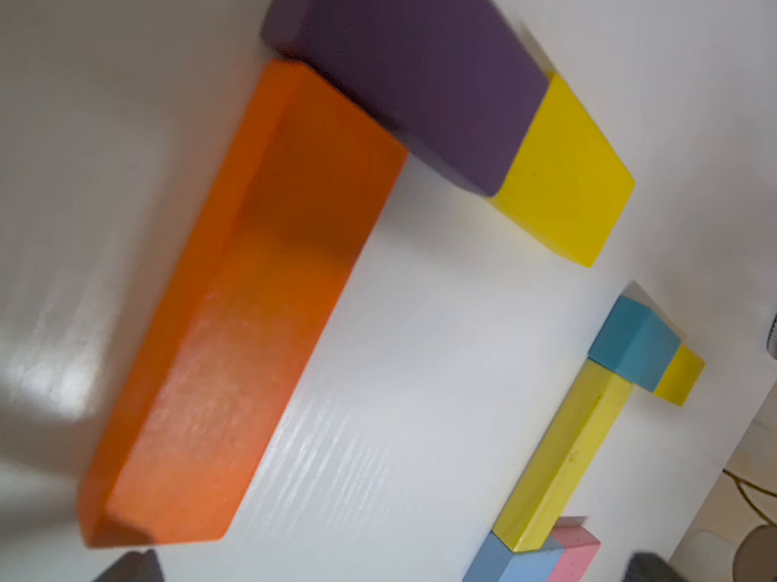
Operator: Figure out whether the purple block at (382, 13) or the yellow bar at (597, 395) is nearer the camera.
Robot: The purple block
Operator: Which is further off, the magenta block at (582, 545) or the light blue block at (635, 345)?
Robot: The magenta block
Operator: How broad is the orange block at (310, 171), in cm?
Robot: Roughly 3.0 cm
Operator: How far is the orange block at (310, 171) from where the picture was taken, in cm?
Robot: Roughly 8.6 cm
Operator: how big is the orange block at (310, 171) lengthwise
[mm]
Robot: Roughly 89 mm
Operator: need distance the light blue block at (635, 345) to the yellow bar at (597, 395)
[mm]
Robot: Roughly 26 mm
